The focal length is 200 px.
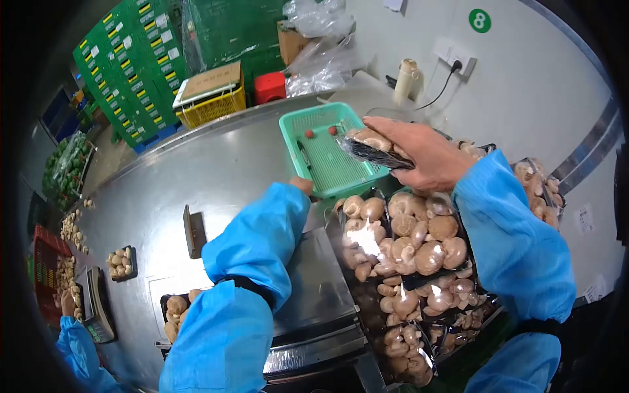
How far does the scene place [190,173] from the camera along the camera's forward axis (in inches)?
25.55

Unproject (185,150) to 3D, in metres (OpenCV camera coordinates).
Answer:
(-0.519, -0.182, 0.668)

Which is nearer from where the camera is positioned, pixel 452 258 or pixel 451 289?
pixel 452 258

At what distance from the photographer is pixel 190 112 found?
1229 millimetres

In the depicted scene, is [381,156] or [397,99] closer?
[381,156]

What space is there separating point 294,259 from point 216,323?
294mm

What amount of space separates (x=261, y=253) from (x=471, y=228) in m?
0.27

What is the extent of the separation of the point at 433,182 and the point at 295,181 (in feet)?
1.07

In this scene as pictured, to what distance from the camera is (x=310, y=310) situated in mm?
368

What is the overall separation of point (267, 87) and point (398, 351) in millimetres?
1774

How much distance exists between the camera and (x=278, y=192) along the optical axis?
1.296 feet

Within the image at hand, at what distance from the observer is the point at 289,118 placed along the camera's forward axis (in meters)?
0.67

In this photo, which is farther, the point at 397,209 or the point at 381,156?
the point at 397,209

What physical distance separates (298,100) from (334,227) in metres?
0.58

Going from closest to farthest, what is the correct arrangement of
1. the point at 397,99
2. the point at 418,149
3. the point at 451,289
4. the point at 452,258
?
the point at 418,149 < the point at 452,258 < the point at 451,289 < the point at 397,99

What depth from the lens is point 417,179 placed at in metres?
0.22

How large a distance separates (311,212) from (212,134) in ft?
1.70

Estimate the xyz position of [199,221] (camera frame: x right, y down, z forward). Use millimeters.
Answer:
(-381, 83, 583)

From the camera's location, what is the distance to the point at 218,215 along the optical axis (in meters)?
0.62

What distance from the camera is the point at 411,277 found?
296 millimetres

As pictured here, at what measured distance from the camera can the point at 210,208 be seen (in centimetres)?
62.2

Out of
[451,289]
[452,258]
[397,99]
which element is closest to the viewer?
[452,258]

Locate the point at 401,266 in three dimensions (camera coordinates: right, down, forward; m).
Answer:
(0.139, 0.113, 0.288)
